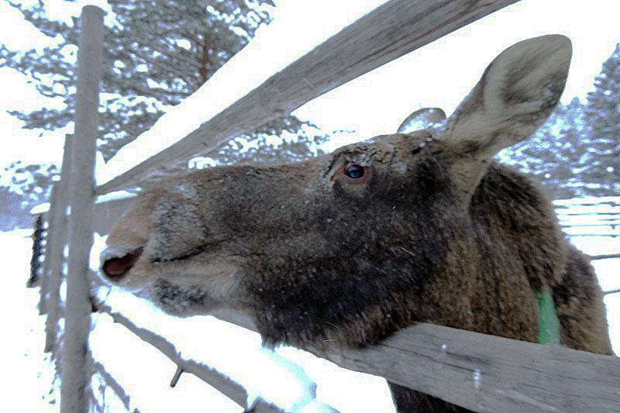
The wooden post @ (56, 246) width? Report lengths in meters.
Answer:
0.09
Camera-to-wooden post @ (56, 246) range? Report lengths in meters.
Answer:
2.77
